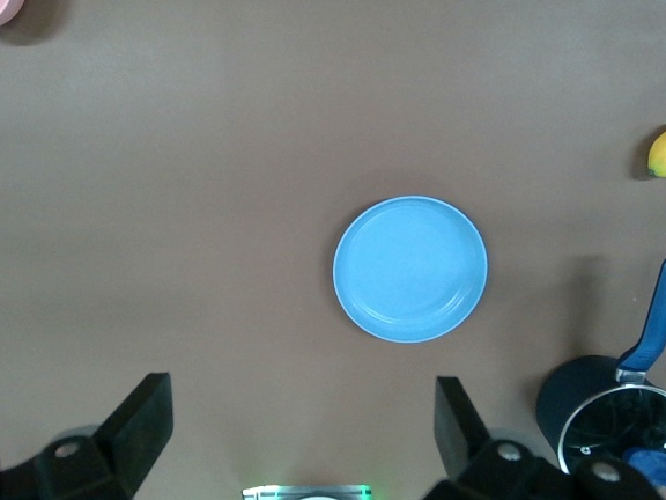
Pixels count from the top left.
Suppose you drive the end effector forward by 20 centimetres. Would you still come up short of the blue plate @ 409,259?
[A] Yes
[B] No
[A]

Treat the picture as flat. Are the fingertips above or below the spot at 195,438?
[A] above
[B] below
[A]

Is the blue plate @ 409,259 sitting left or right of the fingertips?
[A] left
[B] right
[B]

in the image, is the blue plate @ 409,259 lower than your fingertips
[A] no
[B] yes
[A]

